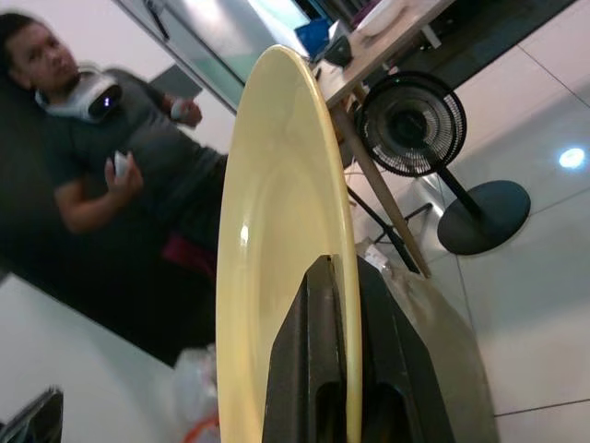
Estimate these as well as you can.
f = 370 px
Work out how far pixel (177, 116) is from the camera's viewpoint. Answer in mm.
Around 1183 mm.

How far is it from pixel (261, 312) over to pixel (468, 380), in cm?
Around 90.1 cm.

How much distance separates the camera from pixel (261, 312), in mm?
Around 190 mm.

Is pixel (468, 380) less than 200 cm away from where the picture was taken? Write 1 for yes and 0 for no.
1

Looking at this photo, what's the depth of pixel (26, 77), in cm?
Around 106.6 cm.

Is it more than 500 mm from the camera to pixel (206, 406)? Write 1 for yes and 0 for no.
1

